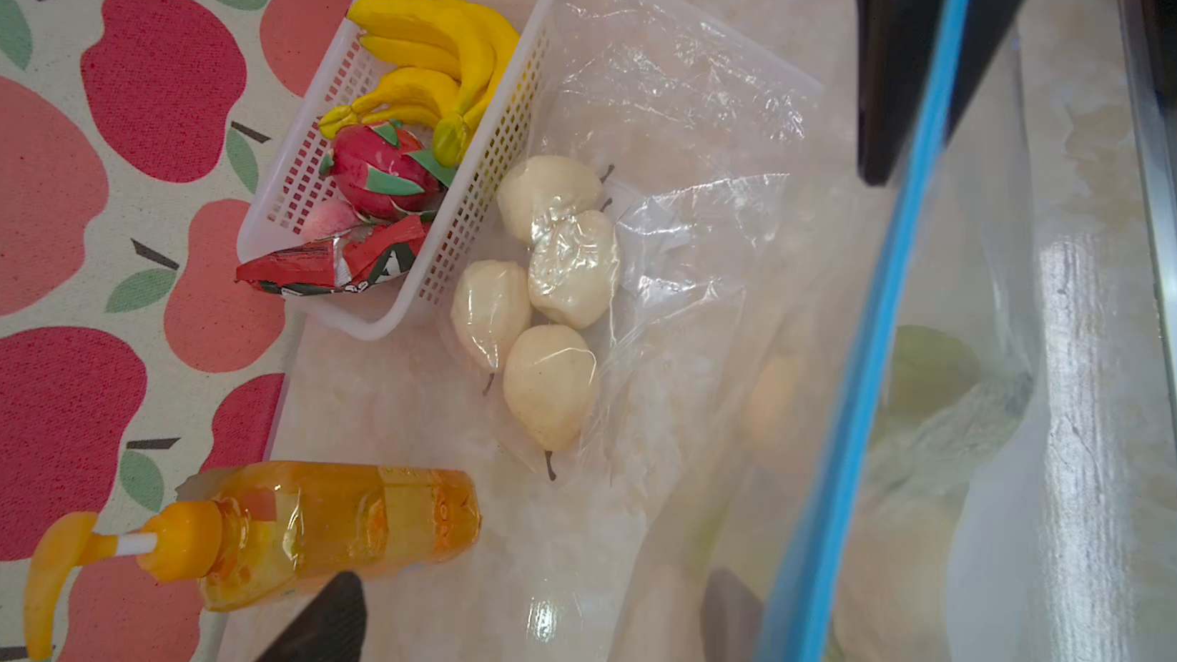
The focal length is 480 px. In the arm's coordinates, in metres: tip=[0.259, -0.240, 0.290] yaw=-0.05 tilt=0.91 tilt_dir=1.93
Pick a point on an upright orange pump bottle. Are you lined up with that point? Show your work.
Upright orange pump bottle: pixel (335, 525)
Going straight down, the gripper lands at: (725, 529)
Error right in the picture: about -0.200 m
Error up in the picture: about 0.005 m
Picture right, in the arm's axes = (cos(yaw), sin(yaw)) = (cos(-0.05), sin(-0.05)) = (0.999, -0.050)
Picture up, in the arm's axes = (-sin(yaw), cos(yaw)) = (0.050, 0.999)
Move = error right * picture right + error up * picture up = -0.200 * (0.999, -0.050) + 0.005 * (0.050, 0.999) = (-0.200, 0.015) m
Goal = tip + move = (0.259, -0.240) + (-0.200, 0.015) = (0.059, -0.225) m
Length of the move = sqrt((-0.200)^2 + 0.015^2) = 0.201 m
Lined up (within 0.02 m)? 0.201 >= 0.02, so no
